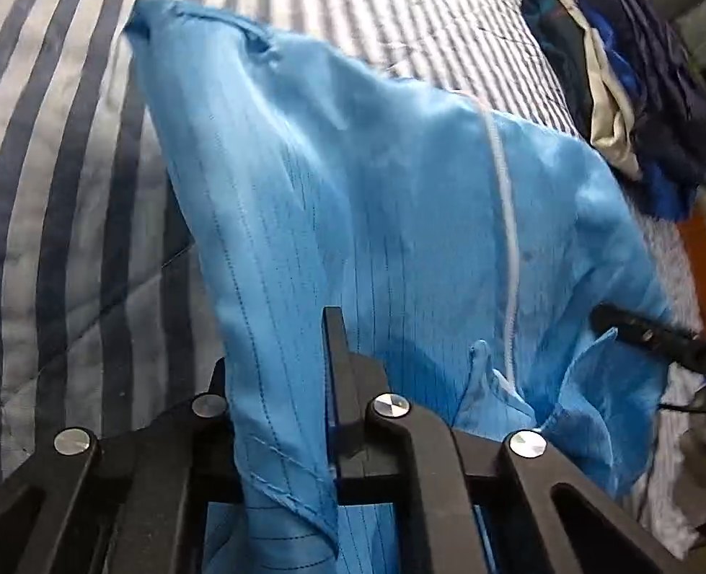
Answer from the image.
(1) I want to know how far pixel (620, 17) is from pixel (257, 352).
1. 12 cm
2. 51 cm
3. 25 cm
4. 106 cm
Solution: 2.
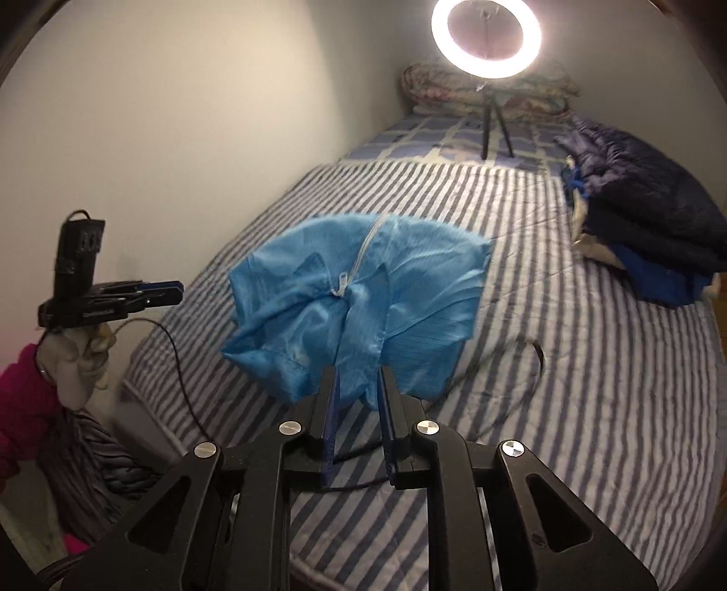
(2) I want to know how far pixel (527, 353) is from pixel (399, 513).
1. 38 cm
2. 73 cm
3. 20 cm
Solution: 3.
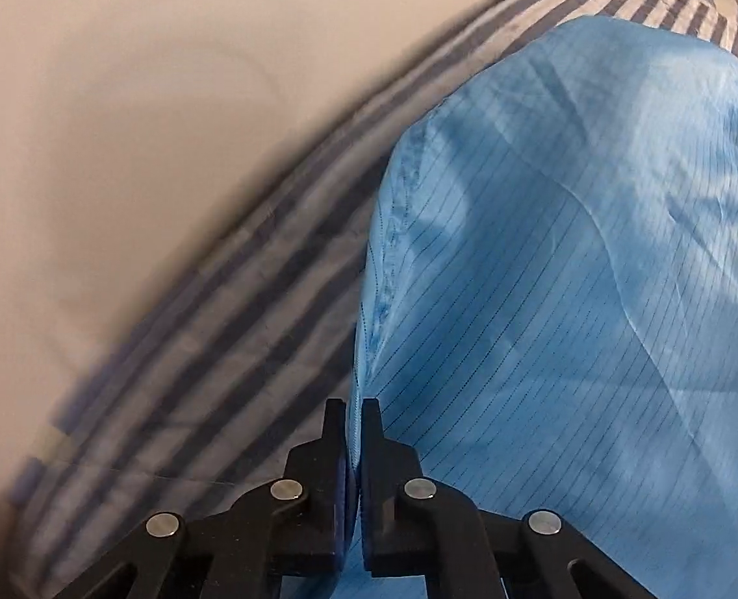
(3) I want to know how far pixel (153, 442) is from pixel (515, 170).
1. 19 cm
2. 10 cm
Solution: 1.
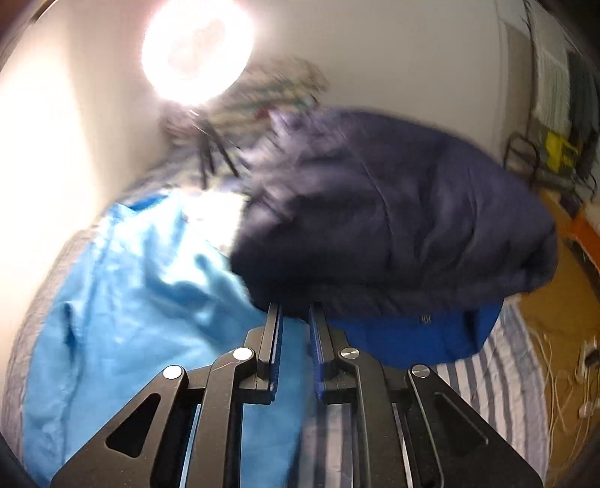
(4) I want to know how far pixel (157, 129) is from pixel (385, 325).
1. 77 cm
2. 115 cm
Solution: 2.
